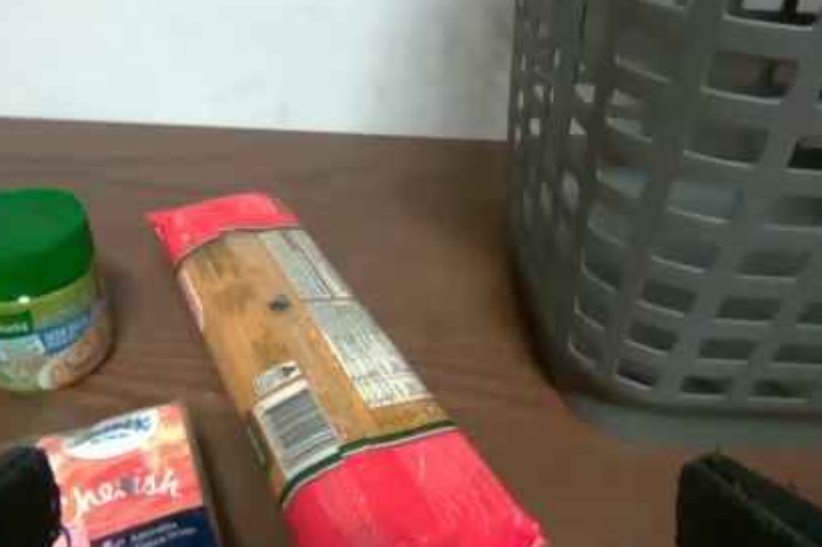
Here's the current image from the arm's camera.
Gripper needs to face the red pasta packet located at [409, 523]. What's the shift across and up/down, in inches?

0.6 inches right, 4.8 inches down.

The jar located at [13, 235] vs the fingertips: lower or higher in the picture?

Higher.

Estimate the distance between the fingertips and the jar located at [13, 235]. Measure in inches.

About 10.0 inches.

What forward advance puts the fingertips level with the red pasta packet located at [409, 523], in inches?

About 4.0 inches.

